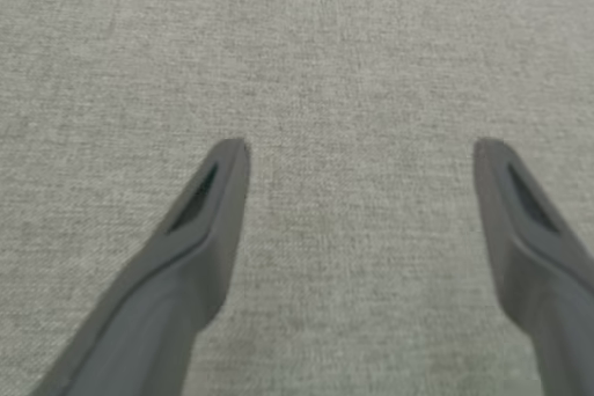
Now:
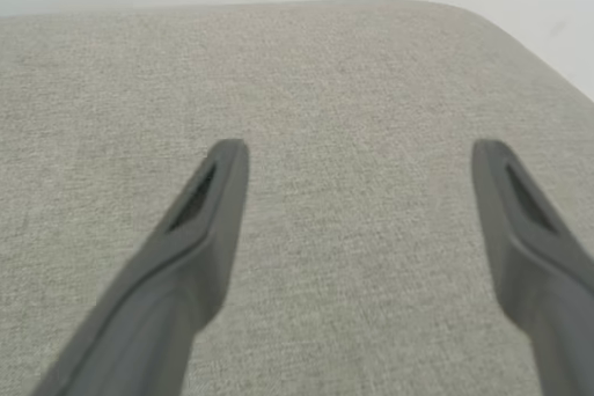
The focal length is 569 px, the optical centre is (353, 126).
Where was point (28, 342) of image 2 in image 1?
[99, 164]
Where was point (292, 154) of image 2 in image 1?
[431, 11]
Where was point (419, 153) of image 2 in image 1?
[587, 41]
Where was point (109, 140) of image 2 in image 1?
out of view
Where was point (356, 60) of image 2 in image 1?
out of view
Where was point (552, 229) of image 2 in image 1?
on the gripper
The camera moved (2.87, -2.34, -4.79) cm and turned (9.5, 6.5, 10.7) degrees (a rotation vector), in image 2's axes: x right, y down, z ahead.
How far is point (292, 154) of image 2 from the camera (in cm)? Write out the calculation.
In image 1: (431, 11)
Lens distortion: small
With the camera's turn undone = (431, 11) rotated by (-9.5, -6.5, -10.7) degrees = (352, 101)
Parallax in x = 352 - 292 = 60 px
Pixels from centre = 352 - 353 = -1 px
Depth = (focal length × move right - pixels from centre × move ahead) / parallax = (569 × 2.87 - (-1) × (-4.79)) / 60 = (1633.03 - 4.79) / 60 = 1628.24 / 60 = 27.1 cm
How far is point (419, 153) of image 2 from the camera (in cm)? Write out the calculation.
In image 1: (587, 41)
Lens distortion: small
With the camera's turn undone = (587, 41) rotated by (-9.5, -6.5, -10.7) degrees = (502, 103)
Parallax in x = 502 - 419 = 83 px
Pixels from centre = 502 - 353 = 149 px
Depth = (focal length × move right - pixels from centre × move ahead) / parallax = (569 × 2.87 - 149 × (-4.79)) / 83 = (1633.03 - (-713.71)) / 83 = 2346.74 / 83 = 28.3 cm
